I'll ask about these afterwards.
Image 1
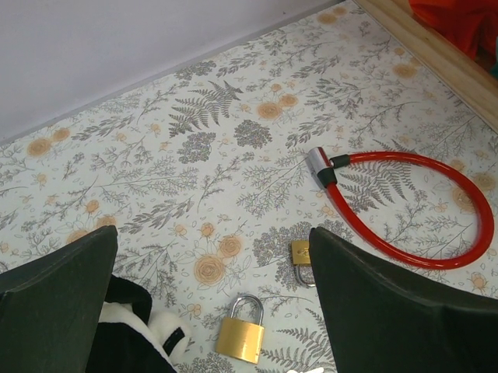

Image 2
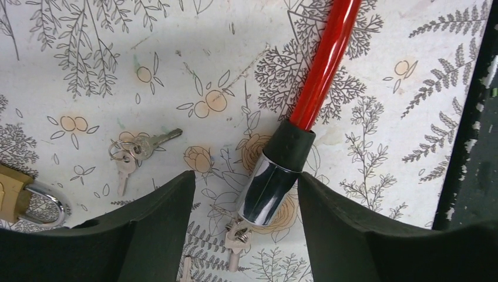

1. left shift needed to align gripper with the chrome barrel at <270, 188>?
No
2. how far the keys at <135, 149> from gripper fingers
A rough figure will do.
Approx. 3 inches
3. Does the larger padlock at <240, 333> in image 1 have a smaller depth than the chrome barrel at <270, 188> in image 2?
No
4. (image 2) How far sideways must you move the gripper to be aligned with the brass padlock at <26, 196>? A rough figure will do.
Left by 6 inches
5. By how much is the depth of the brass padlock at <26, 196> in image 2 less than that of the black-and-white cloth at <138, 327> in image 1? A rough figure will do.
7 inches
